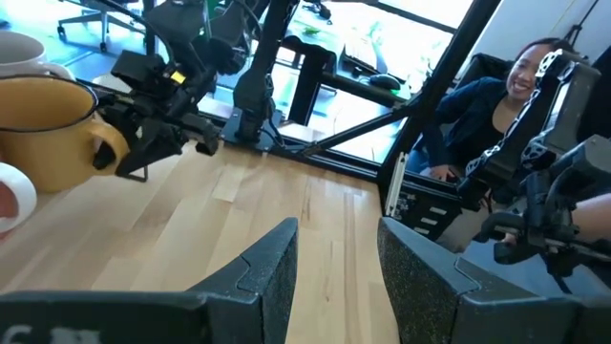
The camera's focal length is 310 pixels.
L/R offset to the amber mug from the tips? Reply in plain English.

It's 28 cm left.

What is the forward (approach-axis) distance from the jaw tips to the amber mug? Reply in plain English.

21 cm in the pointing direction.

